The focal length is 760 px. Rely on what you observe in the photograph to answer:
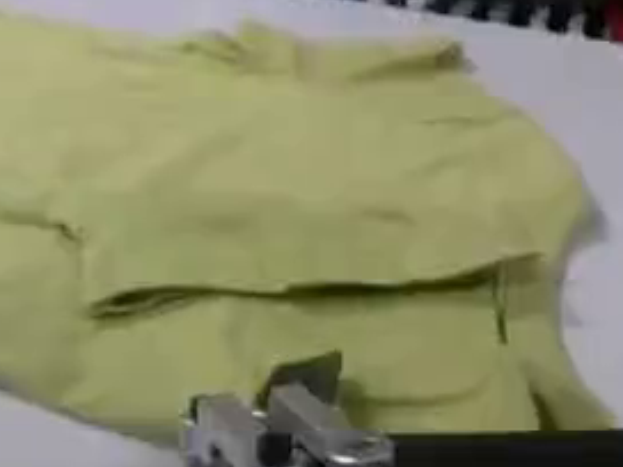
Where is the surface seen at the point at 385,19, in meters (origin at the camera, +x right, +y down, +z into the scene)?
(0.058, -0.166, 0.587)

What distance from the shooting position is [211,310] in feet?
0.911

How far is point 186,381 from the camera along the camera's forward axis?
247mm

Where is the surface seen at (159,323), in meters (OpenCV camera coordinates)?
(-0.049, 0.030, 0.273)

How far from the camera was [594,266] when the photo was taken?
0.302 metres

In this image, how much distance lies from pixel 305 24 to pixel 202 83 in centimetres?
14.1

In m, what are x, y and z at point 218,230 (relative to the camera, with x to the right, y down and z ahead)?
(-0.035, -0.002, 0.319)

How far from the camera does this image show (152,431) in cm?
23.4

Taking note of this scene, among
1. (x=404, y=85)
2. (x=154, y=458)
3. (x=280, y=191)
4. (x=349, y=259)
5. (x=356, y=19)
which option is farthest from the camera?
(x=356, y=19)

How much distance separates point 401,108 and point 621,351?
216 mm

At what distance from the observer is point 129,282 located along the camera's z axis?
28.8 cm

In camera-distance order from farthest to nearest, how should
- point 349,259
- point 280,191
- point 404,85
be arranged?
point 404,85
point 280,191
point 349,259

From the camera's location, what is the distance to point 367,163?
14.73 inches

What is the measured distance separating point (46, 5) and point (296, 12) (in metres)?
0.170

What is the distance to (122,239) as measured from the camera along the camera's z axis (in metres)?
0.312

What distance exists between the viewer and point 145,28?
54.0cm

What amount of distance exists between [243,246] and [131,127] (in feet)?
0.420

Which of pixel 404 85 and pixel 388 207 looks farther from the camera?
pixel 404 85

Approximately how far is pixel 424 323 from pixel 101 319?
0.357 feet

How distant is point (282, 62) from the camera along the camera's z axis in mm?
490

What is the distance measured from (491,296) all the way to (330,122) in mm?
164

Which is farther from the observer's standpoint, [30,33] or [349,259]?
[30,33]

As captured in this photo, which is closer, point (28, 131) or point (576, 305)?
point (576, 305)
